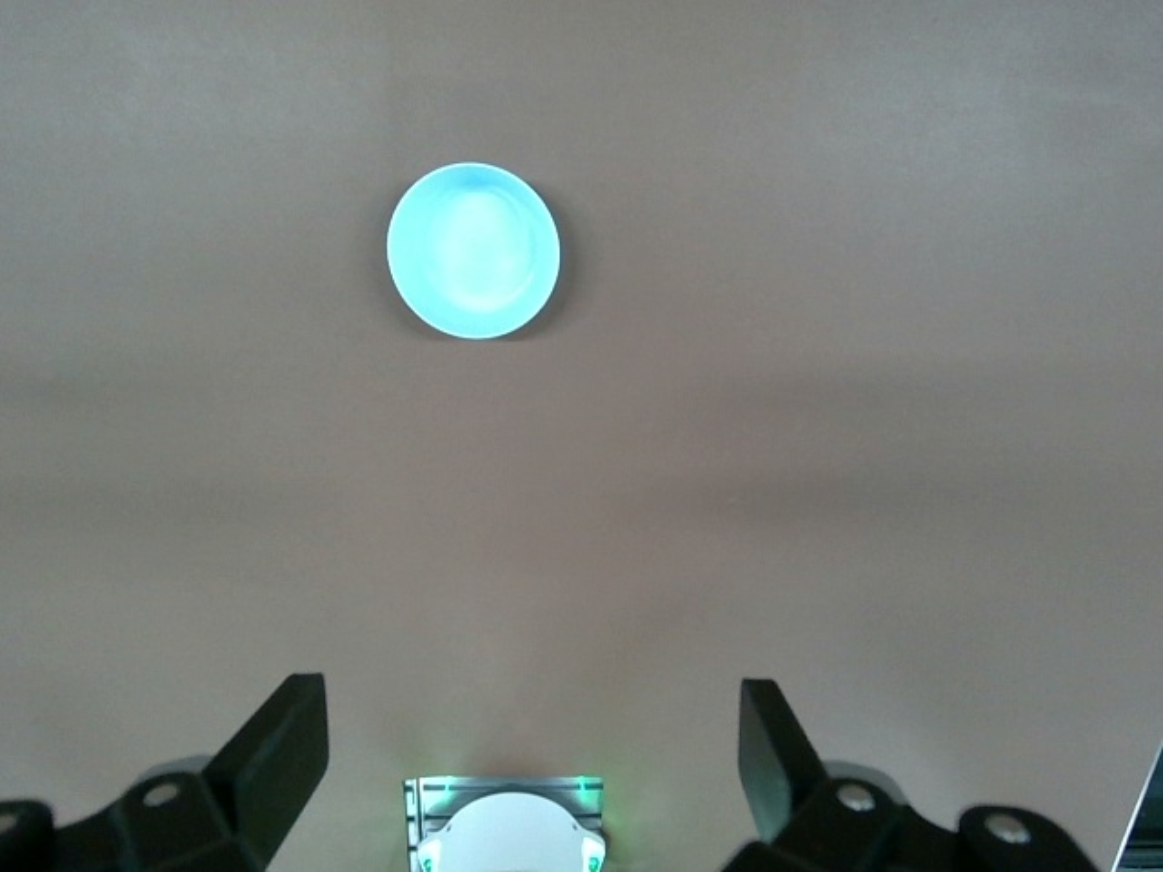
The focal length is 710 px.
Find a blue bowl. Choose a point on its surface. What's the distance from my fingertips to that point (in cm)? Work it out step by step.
Where the fingertips would meet: pixel (539, 694), depth ≈ 16.4 cm
Blue bowl: pixel (473, 249), depth ≈ 53.1 cm
Ahead = object depth - fingertip depth = 53.1 - 16.4 = 36.7 cm
Right of the fingertips ≈ -7.4 cm
Down from the fingertips ≈ -20.3 cm
Distance = √(ahead² + right² + down²) = √(36.7² + (-7.4)² + (-20.3)²) = 42.6 cm
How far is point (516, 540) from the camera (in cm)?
60.8
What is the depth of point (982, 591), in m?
0.645
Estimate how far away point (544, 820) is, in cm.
67.4
